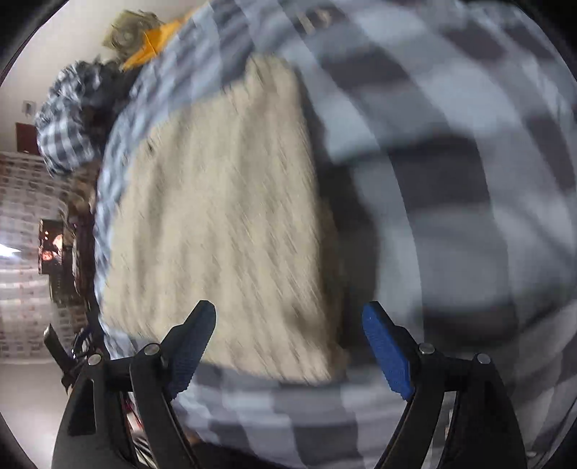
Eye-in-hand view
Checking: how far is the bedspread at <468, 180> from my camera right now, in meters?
About 0.130 m
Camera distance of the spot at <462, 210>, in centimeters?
About 13.4 cm
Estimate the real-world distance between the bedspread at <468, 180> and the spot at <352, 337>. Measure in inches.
About 6.5 in
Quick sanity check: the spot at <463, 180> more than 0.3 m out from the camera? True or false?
False
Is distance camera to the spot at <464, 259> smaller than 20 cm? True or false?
True
